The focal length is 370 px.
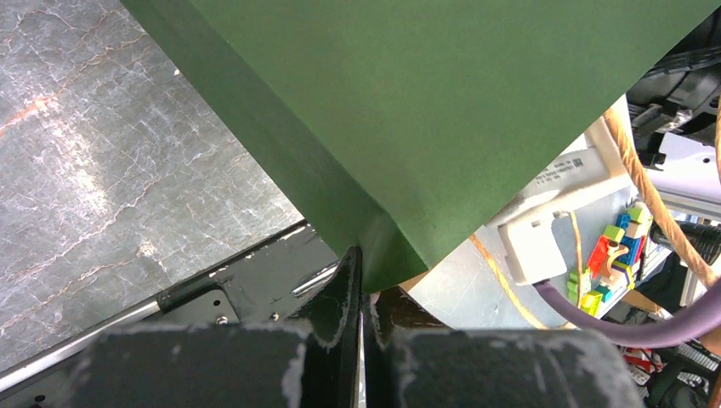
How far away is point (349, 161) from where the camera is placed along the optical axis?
0.292 feet

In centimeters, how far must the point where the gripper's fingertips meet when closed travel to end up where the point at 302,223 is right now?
22.9

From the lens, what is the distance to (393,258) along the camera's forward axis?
0.095 metres

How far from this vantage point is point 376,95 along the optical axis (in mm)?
95

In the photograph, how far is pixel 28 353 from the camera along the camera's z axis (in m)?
0.279

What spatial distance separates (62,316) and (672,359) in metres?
3.503

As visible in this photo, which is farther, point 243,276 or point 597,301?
point 597,301

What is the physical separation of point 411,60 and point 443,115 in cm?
1.7

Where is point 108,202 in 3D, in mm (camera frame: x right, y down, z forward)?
(-196, -2, 277)

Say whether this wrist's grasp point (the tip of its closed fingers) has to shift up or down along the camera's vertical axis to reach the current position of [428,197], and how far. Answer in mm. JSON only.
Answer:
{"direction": "up", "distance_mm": 20}

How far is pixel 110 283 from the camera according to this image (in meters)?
0.294

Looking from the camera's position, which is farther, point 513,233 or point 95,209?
point 95,209

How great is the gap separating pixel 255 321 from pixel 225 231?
102 mm

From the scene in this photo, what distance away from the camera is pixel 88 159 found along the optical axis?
262 mm

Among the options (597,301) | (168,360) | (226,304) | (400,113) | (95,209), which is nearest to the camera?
(168,360)

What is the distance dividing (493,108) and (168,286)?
0.318 m

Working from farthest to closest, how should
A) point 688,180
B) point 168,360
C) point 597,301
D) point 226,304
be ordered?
1. point 597,301
2. point 688,180
3. point 226,304
4. point 168,360

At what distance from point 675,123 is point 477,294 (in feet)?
1.401

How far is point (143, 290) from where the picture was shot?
30.9cm

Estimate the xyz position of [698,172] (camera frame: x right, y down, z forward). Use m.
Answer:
(0.589, -0.057, 0.645)

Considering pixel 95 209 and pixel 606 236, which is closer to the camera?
pixel 95 209

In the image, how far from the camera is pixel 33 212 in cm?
25.5

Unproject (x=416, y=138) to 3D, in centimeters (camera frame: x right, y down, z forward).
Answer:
(1.3, -1.7, 9.3)

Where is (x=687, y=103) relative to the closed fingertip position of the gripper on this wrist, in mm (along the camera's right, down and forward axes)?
(152, -66, 21)

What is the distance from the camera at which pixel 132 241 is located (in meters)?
0.294

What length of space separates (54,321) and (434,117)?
338 mm

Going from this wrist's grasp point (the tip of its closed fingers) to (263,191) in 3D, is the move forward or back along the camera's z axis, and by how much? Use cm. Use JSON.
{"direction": "forward", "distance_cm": 19.1}
